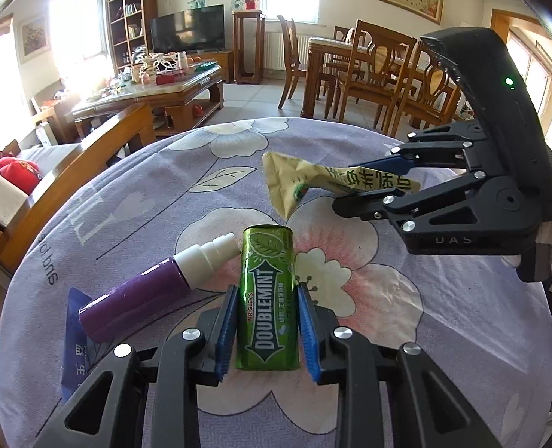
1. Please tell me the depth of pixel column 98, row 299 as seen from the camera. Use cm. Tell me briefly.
10 centimetres, roughly.
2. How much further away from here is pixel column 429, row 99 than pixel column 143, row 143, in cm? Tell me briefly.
45 centimetres, approximately.
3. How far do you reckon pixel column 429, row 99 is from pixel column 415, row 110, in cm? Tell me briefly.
Looks like 16 centimetres.
